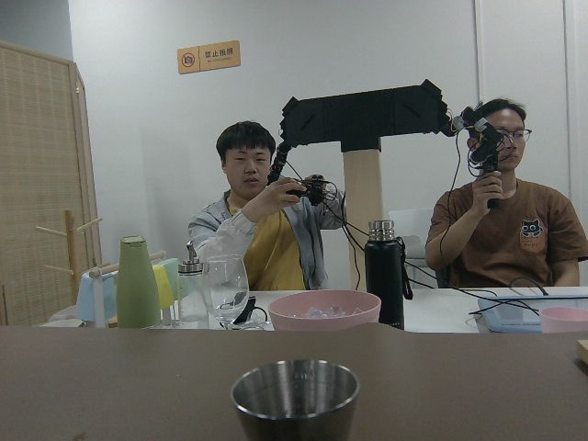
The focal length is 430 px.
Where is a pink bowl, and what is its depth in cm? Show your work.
Pixel: (290, 305)
Opposite edges: (268, 310), (379, 310)
Size in the image = 379 - 268 = 111 px
Actual size: about 19.4 cm
Depth = focal length * actual size / size in the image = 430 * 19.4 / 111 = 75.2 cm
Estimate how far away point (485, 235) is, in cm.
145.2
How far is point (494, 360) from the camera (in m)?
0.442
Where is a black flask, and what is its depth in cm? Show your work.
Pixel: (382, 248)
Opposite edges: (366, 275), (402, 274)
Size in the image = sqrt((402 - 366)^2 + (275 - 274)^2) = 36 px
Actual size: about 6.8 cm
Depth = focal length * actual size / size in the image = 430 * 6.8 / 36 = 81.2 cm
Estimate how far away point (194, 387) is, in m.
0.427
